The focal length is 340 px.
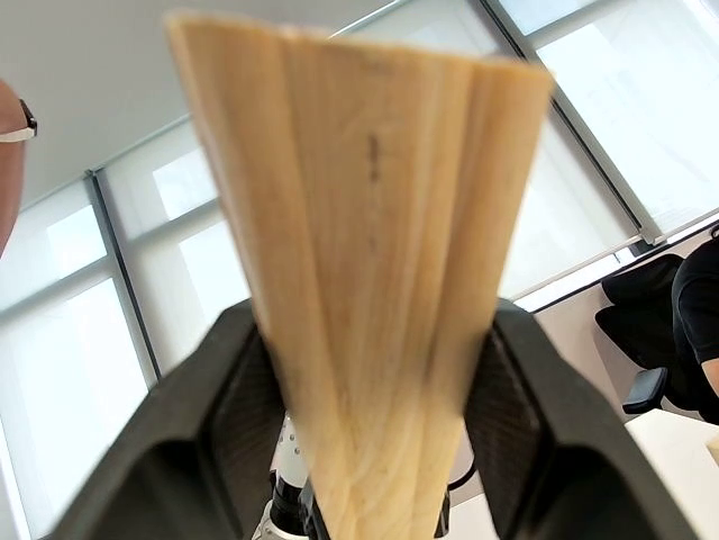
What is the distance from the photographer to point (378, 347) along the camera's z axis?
0.067 meters

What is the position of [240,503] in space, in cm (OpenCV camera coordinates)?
(-2.3, 4.0, 6.3)

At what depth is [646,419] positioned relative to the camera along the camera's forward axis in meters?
0.697

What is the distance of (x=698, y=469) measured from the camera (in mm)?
487

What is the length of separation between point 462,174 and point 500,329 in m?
0.031

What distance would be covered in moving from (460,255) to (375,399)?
0.036m

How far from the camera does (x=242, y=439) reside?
0.062 metres

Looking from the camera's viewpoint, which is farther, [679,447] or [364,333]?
[679,447]

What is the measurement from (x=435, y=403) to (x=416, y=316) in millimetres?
25

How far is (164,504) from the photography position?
0.053m

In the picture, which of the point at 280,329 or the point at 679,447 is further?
the point at 679,447

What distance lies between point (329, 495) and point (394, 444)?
2.8 cm

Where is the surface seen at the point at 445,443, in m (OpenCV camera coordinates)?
(0.020, 0.040, 0.086)

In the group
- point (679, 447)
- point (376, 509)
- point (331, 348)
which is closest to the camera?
point (331, 348)

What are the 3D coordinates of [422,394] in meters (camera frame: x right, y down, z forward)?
(0.012, 0.024, 0.075)

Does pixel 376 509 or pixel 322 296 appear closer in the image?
pixel 322 296

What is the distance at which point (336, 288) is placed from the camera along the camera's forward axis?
6.1 centimetres

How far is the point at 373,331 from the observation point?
0.214 ft

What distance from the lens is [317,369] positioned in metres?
0.069

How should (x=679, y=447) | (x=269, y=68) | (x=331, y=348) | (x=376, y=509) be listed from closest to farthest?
(x=269, y=68) → (x=331, y=348) → (x=376, y=509) → (x=679, y=447)

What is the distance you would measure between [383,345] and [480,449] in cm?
3.3

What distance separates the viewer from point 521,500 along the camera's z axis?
0.060 meters
